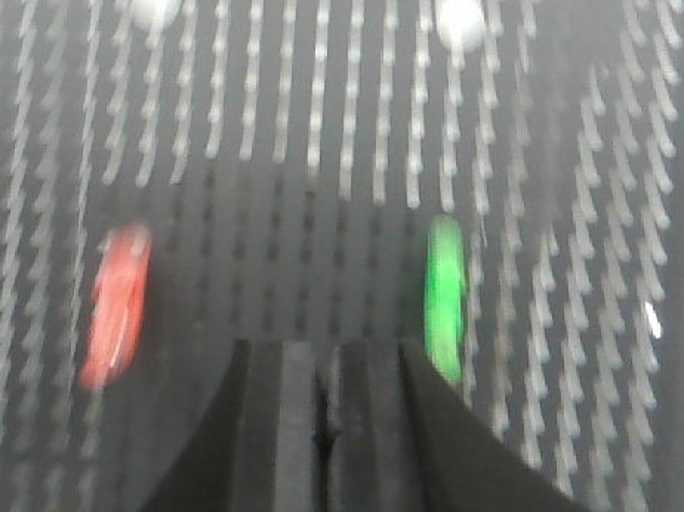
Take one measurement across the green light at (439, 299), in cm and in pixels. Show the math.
Actual size ≈ 1.7 cm
Endpoints: (425, 299), (462, 300)
Size in pixels = √((462 − 425)² + (300 − 299)²) = 37 px
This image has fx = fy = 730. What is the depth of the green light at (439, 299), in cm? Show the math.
Depth = focal length × actual size / size in pixels = 730 × 1.7 / 37 = 33.5 cm
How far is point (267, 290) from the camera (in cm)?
36.0
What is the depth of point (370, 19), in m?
0.355
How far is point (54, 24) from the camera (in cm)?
36.4
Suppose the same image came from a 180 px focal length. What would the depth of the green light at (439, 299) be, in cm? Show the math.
Depth = focal length × actual size / size in pixels = 180 × 1.7 / 37 = 8.3 cm
